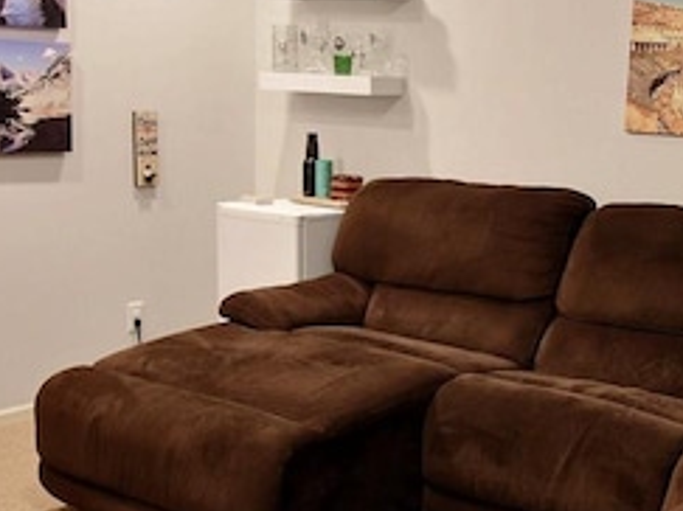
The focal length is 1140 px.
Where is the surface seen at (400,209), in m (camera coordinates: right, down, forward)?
(0.22, -0.17, 4.27)

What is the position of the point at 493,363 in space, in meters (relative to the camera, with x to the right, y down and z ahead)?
(0.50, 0.35, 3.68)

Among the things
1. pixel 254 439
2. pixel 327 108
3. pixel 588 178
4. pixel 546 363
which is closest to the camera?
pixel 254 439

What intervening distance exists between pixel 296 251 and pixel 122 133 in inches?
36.7

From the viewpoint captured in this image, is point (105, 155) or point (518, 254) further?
point (105, 155)

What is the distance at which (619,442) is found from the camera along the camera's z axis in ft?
9.76

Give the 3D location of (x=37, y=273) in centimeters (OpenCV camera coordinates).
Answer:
(-120, 8, 474)

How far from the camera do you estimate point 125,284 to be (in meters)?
5.08

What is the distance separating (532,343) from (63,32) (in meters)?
2.29

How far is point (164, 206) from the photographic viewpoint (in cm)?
521

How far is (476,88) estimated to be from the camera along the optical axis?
482 centimetres

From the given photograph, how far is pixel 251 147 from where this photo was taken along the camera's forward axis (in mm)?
5585

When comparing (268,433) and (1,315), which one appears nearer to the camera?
(268,433)

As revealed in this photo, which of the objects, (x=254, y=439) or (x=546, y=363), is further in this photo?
(x=546, y=363)

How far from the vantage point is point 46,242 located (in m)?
4.77

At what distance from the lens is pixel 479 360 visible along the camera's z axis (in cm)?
369

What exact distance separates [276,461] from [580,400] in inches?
34.7

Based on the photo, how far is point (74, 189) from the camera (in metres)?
4.84

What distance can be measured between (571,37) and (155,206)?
1.95 metres

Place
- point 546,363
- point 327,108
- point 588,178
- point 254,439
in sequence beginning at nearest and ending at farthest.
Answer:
1. point 254,439
2. point 546,363
3. point 588,178
4. point 327,108

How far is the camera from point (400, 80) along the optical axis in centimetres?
504

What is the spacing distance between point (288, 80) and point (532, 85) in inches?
45.8

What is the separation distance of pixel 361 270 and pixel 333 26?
1.46 m
